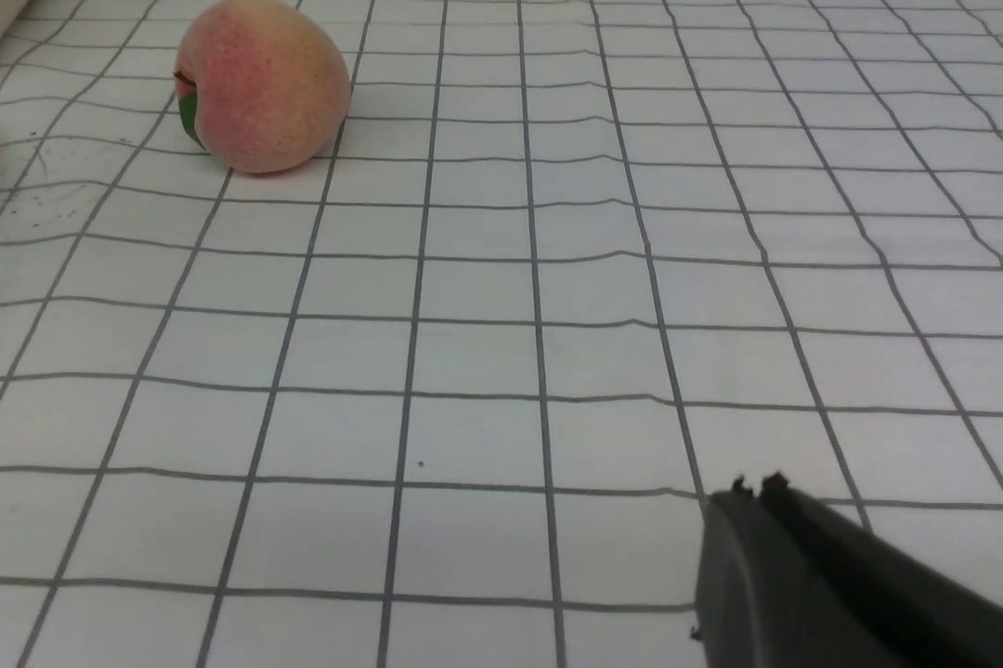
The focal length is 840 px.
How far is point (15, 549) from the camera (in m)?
0.254
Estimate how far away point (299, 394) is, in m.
0.299
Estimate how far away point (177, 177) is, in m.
0.406
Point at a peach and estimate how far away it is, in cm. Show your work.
Position in the image: (262, 77)
Endpoints: (175, 86), (349, 86)
Size in the image = 349 - 175 = 174 px
True size ~ 7.9 cm
Distance = focal length * true size / size in the image = 840 * 7.9 / 174 = 38.1 cm
